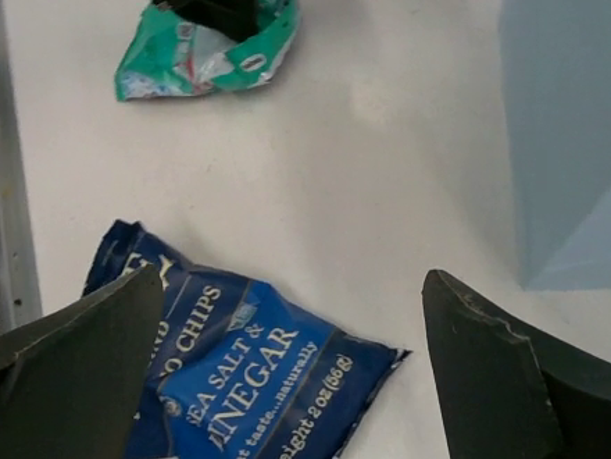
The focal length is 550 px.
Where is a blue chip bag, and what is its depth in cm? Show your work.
Pixel: (263, 388)
Opposite edges: (153, 456), (264, 283)
Apparent size = √((264 - 153)² + (456 - 283)²) = 206 px
Actual size ≈ 12.3 cm
Distance from the camera = focal length · actual size / apparent size = 550 · 12.3 / 206 = 32.8 cm
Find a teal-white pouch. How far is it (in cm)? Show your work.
Pixel: (177, 57)
Opposite edges: (116, 70), (299, 18)
Apparent size = √((299 - 116)² + (70 - 18)²) = 190 px
Actual size ≈ 15.8 cm
Distance from the camera = focal length · actual size / apparent size = 550 · 15.8 / 190 = 45.7 cm
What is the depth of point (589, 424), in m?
0.062
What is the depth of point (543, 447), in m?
0.074
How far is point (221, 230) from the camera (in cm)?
40.4
